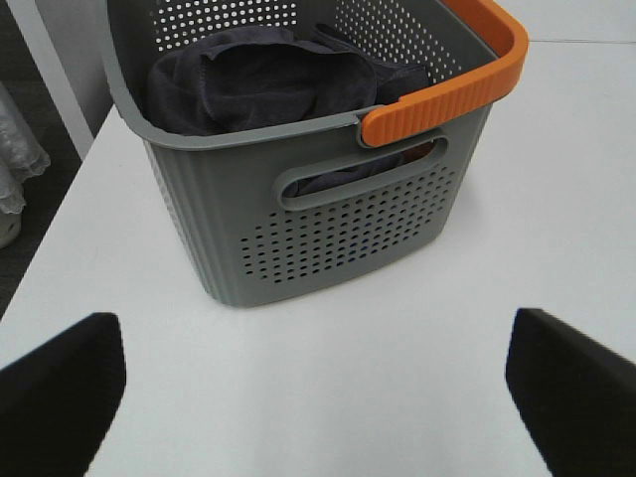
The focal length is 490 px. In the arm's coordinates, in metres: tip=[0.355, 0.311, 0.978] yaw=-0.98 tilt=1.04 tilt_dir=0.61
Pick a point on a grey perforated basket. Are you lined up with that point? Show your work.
Grey perforated basket: pixel (328, 229)
Going straight down, the gripper lands: below the image
Gap right in the image ≈ 0.008 m
Gap up in the image ≈ 0.162 m
Image right, in the arm's axes = (cos(yaw), sin(yaw)) = (cos(-0.98), sin(-0.98)) = (0.557, -0.830)
Image up, in the arm's axes = (-sin(yaw), cos(yaw)) = (0.830, 0.557)
Move = gap right × image right + gap up × image up = 0.008 × (0.557, -0.830) + 0.162 × (0.830, 0.557) = (0.139, 0.084) m
Target = tip + move = (0.355, 0.311) + (0.139, 0.084) = (0.494, 0.395) m
Distance to move = √(0.139² + 0.084²) = 0.162 m
Lined up (within 0.02 m)? 0.162 ≥ 0.02, so no
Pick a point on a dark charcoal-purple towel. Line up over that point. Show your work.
Dark charcoal-purple towel: pixel (260, 81)
Going straight down, the gripper lands: below the image
Gap right in the image ≈ -0.050 m
Gap up in the image ≈ 0.322 m
Image right, in the arm's axes = (cos(yaw), sin(yaw)) = (cos(-0.98), sin(-0.98)) = (0.557, -0.830)
Image up, in the arm's axes = (-sin(yaw), cos(yaw)) = (0.830, 0.557)
Move = gap right × image right + gap up × image up = -0.050 × (0.557, -0.830) + 0.322 × (0.830, 0.557) = (0.239, 0.221) m
Target = tip + move = (0.355, 0.311) + (0.239, 0.221) = (0.594, 0.532) m
Distance to move = √(0.239² + 0.221²) = 0.326 m
Lined up already (within 0.02 m)? 0.326 ≥ 0.02, so no
